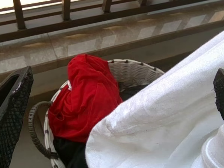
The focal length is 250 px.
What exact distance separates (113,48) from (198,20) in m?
0.363

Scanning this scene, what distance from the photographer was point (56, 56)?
2.286ft

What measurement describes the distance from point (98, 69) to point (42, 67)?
0.189 metres

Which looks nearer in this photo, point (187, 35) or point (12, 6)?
point (12, 6)

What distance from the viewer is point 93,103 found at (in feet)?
1.794

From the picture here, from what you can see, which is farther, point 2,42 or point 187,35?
point 187,35

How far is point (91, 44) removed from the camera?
2.445 feet

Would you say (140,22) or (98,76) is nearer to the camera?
(98,76)

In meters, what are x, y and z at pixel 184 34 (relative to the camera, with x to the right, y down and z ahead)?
(0.266, -0.185, 0.909)

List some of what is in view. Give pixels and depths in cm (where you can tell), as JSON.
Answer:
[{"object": "shirt", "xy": [200, 116]}, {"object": "red garment", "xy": [83, 96], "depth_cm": 55.5}, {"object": "laundry basket", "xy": [132, 70], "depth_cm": 68.6}]

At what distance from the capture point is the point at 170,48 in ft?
3.160

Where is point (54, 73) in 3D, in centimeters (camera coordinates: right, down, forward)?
(-17.5, -3.1, 73.8)

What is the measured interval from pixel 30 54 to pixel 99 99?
0.265 metres

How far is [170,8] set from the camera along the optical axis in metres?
0.893

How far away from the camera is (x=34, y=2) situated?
63.1 centimetres

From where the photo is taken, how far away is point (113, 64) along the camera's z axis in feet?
2.165

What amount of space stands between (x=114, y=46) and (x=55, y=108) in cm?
30.0

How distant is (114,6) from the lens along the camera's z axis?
0.764m
